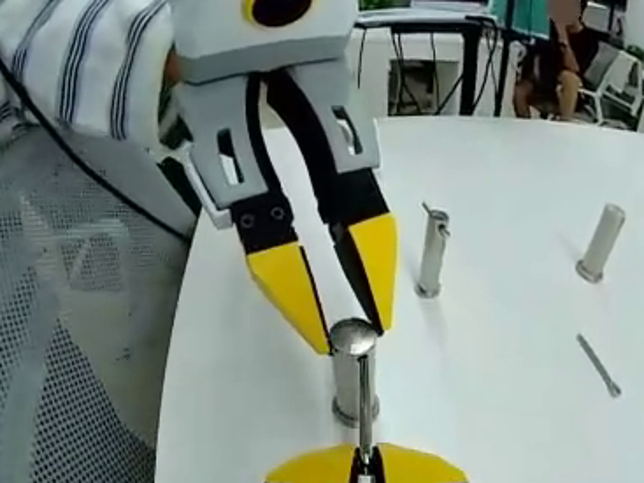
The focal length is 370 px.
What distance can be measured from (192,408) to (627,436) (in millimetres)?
262

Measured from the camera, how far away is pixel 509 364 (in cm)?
19.8

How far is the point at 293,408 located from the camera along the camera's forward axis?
7.46 inches

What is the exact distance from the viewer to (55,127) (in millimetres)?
217

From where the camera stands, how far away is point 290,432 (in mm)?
177

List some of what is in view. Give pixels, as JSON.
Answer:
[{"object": "cotter pin", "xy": [362, 418]}]

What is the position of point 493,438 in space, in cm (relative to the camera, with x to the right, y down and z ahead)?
(9.0, 10.2, 16.1)

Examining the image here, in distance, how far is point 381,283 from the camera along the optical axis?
0.15 meters

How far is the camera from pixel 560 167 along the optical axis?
1.364ft

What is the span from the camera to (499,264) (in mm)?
272

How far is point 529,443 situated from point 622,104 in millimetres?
3494

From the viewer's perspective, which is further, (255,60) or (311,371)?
(311,371)

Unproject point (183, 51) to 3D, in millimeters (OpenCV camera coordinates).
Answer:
(-55, -76, 126)

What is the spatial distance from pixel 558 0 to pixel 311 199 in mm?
1991

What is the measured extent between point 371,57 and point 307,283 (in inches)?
73.41

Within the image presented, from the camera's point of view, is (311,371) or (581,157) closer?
(311,371)

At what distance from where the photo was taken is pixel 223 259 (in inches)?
11.90
